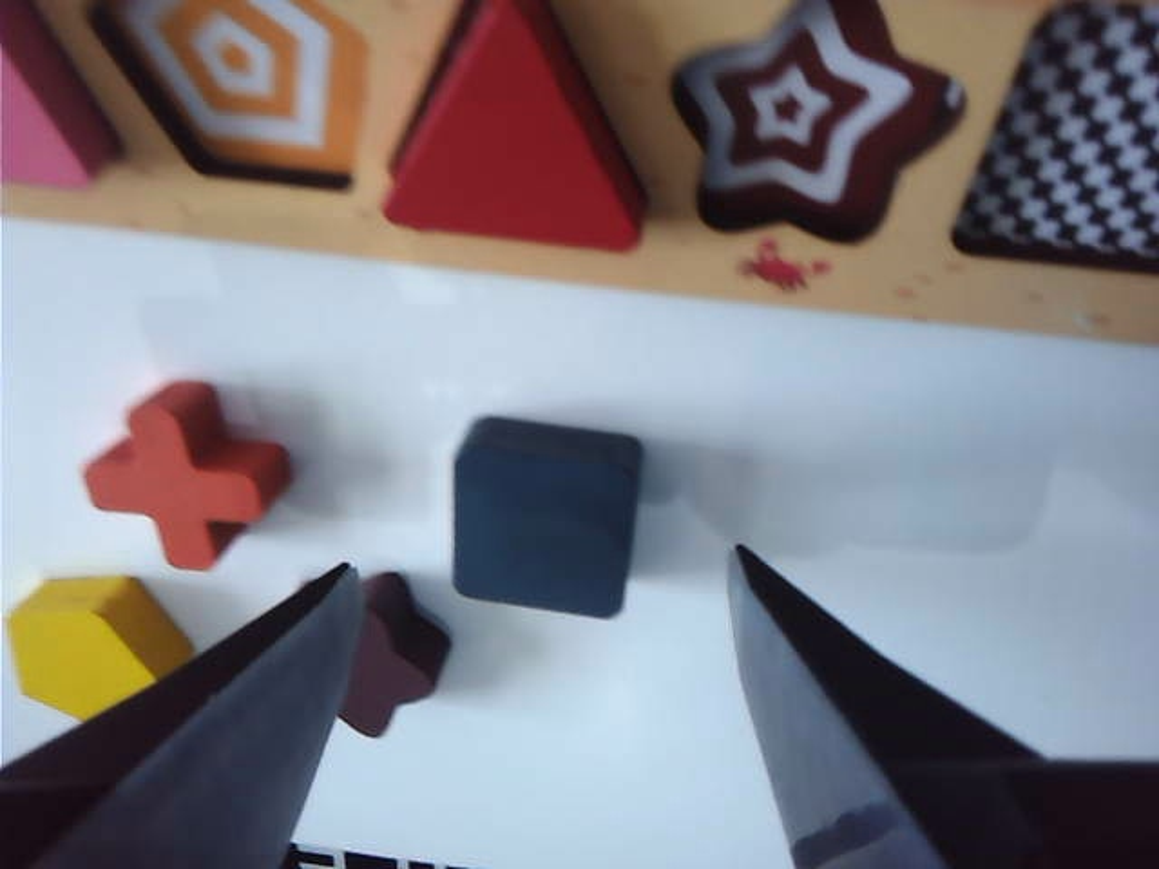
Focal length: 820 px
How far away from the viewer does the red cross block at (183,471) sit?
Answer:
About 0.151 metres
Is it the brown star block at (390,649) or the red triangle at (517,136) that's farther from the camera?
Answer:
The brown star block
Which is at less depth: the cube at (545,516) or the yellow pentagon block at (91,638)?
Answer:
The cube
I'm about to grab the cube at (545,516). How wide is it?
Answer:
About 0.032 metres
